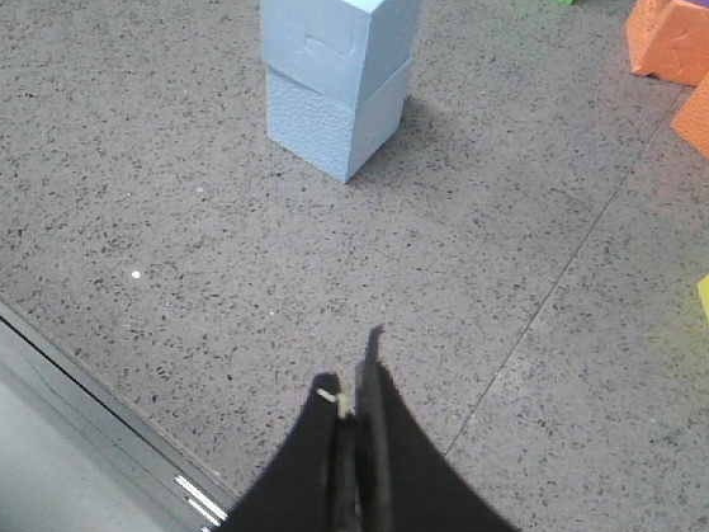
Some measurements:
> Hey, which is nearer the camera, the point at x=263, y=486 or the point at x=642, y=249?
the point at x=263, y=486
> Tell me how far into the scene the point at x=107, y=114 sits, measured from the camera.
around 0.377 m
> For this image, determine the depth of the point at x=699, y=217.
around 0.388 m
